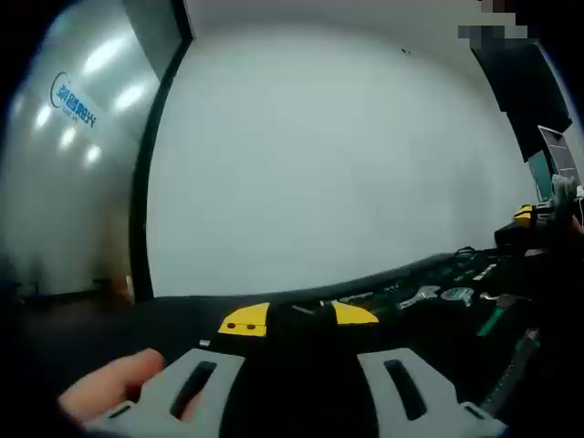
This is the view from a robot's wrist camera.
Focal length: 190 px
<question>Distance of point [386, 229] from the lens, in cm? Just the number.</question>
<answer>68.4</answer>
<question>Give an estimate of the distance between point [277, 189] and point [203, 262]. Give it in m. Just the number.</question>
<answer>0.361</answer>
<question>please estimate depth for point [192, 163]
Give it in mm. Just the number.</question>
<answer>635</answer>
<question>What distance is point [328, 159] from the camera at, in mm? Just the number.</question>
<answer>698</answer>
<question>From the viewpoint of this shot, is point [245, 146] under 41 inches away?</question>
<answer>yes</answer>
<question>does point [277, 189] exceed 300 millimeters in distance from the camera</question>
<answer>yes</answer>
